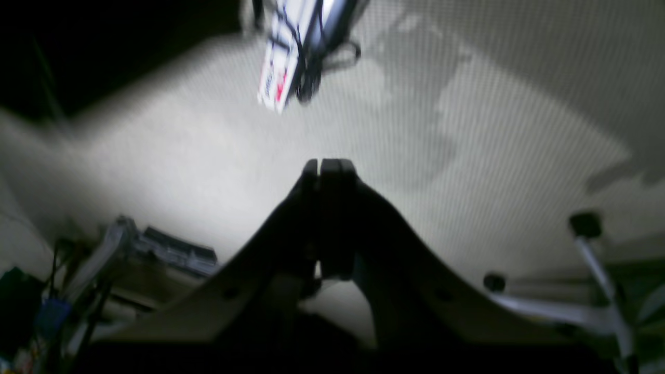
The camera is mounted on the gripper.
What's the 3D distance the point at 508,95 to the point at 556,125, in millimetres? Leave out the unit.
108
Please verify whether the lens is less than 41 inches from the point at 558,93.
Yes
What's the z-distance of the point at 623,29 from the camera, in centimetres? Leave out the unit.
38.9
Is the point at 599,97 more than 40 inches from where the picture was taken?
No
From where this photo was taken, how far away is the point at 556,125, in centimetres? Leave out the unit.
49.8
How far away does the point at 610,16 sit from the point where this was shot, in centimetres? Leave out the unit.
38.4
